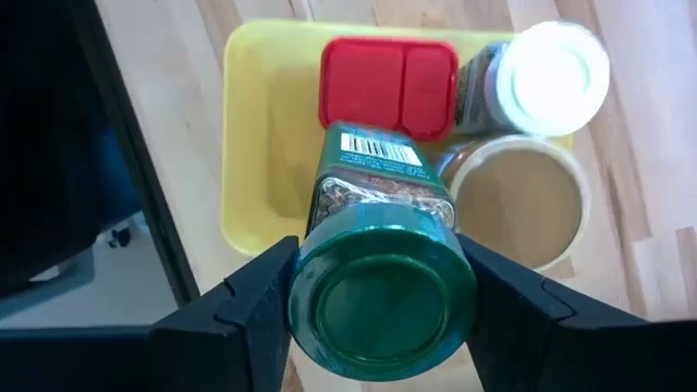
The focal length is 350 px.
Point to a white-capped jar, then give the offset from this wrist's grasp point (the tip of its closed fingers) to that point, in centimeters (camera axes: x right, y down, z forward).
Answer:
(550,75), offset (7.0, -6.5, 2.9)

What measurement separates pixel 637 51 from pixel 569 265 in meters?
0.153

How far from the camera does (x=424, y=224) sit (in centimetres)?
8.0

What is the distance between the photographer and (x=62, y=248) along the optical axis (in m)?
0.477

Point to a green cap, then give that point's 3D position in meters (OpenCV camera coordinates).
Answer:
[380, 299], at (0.008, 0.025, 0.082)

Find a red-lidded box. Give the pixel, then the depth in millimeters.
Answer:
(388,88), 169 millimeters

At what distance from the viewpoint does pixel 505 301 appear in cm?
7.2

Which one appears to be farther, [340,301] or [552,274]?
[552,274]

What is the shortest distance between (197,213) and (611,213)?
30.2cm

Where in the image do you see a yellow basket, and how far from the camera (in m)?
(245, 130), 0.220 m

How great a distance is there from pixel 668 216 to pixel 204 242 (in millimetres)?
338

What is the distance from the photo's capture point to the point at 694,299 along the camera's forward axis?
0.254 metres

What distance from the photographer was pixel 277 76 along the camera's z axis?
248 mm

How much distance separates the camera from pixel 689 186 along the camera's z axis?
0.803 feet

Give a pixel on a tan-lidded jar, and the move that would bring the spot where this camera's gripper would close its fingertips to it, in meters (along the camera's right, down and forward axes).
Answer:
(517,196), offset (0.059, -0.017, 0.033)

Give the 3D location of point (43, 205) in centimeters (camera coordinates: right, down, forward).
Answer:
(-38.1, 1.6, 44.0)

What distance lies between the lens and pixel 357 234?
3.03 inches

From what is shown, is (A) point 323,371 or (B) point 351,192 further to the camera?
(A) point 323,371

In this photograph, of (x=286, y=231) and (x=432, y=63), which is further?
(x=286, y=231)

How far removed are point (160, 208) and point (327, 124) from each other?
16.7cm

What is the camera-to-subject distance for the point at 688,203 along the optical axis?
24.6 centimetres

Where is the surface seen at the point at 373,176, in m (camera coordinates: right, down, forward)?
(0.008, -0.005, 0.108)
